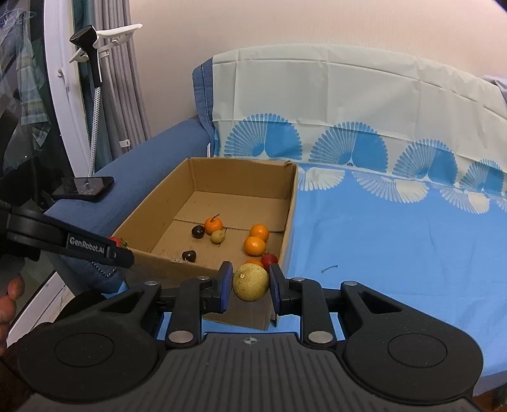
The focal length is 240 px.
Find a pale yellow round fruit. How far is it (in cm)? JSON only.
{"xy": [250, 283], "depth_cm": 12.3}
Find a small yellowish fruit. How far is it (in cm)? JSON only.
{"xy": [218, 237], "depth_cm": 48.1}
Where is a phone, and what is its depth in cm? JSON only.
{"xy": [84, 188], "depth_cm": 41.6}
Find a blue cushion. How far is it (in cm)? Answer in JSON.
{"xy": [152, 152], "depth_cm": 61.0}
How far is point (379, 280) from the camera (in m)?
0.401
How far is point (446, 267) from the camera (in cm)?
38.9
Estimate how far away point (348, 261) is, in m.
0.453
